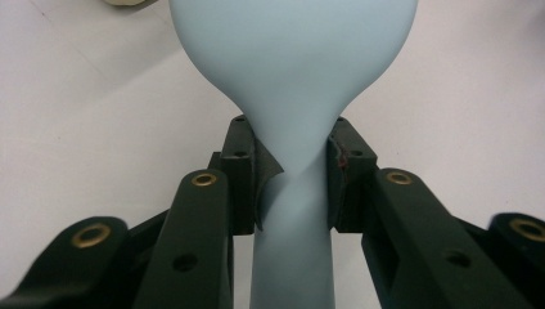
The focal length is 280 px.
How far does the camera sit from the point at (496, 251)? Answer in a sentence.
Answer: In camera coordinates, the point at (496, 251) has a depth of 6.2 cm.
How far is the point at (4, 207) located from the point at (429, 58)? Answer in a sentence.
Answer: A straight line from the point at (4, 207) to the point at (429, 58) would be 29.7 cm long.
is the point at (429, 58) closer than 9.2 cm to the camera
Reply YES or NO.
Answer: NO
Distance from camera to the point at (435, 79): does it exceed 50 cm? Reply YES or NO.
Answer: NO
